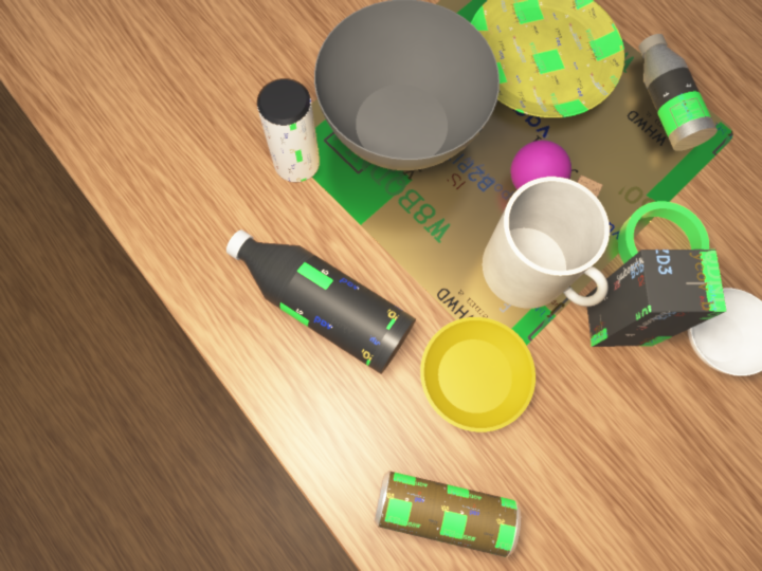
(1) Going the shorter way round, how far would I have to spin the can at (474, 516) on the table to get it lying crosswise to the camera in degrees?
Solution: 13 deg
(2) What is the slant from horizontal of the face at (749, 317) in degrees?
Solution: 52 deg
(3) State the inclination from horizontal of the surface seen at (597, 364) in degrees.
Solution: 0 deg
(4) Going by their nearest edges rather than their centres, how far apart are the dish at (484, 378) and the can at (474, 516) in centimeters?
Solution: 5.6 cm
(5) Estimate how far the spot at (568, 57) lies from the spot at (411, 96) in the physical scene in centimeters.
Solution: 20.7 cm
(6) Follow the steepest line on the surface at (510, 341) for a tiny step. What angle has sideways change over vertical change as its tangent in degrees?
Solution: 43 deg
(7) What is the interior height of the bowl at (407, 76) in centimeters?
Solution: 9.6 cm
